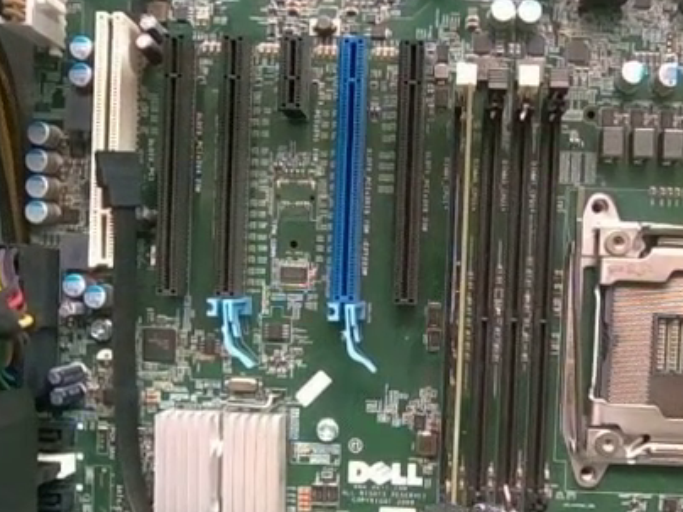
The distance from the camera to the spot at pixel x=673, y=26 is 9 inches.
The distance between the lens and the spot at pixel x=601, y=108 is 9 inches.
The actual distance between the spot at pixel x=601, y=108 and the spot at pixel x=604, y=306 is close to 3 inches.
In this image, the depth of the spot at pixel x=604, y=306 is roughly 9 inches.
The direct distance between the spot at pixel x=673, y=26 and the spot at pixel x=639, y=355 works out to 5 inches.
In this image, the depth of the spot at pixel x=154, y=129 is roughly 10 inches.
